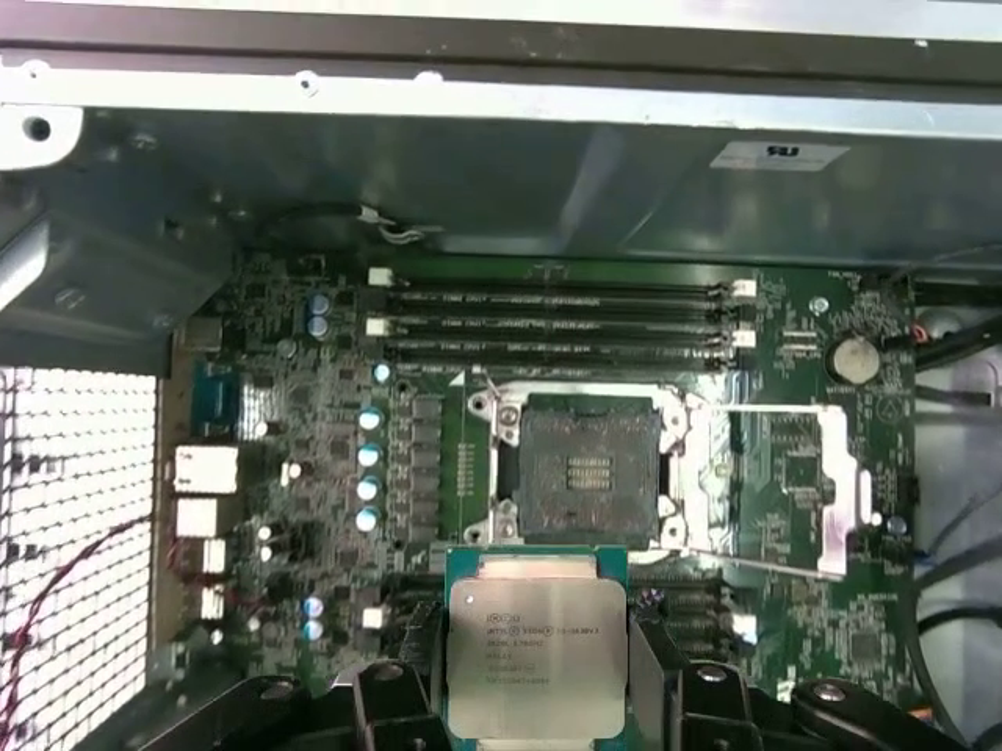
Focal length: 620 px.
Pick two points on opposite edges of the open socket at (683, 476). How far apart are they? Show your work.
Physical size ≈ 14.0 cm
Edges: (489, 461), (871, 491)
Size in pixels = sqrt((871 - 489)^2 + (491 - 461)^2) = 383 px
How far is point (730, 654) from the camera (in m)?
0.249
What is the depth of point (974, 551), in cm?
22.5
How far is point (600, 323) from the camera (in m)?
0.265
